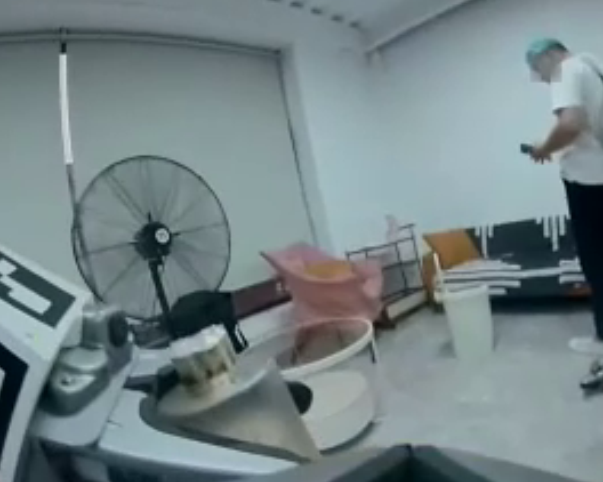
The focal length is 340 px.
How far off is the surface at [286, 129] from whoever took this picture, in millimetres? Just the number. 3188
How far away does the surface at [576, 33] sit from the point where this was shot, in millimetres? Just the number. 1934
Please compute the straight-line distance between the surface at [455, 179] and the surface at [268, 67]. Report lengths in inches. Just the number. 80.0
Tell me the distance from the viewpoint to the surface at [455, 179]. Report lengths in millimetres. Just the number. 3027
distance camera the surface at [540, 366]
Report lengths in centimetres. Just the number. 135.9
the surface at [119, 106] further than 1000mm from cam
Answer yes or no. Yes.
